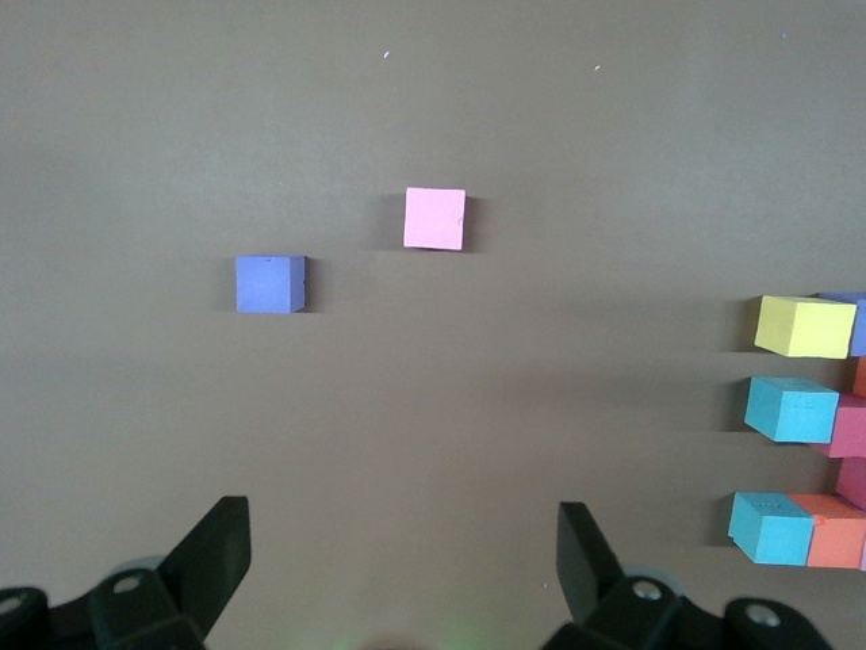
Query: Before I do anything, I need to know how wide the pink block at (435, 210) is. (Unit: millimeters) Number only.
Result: 58
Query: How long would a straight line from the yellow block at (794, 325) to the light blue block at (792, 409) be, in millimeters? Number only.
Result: 94
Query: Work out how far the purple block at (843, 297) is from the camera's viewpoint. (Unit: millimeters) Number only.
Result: 578
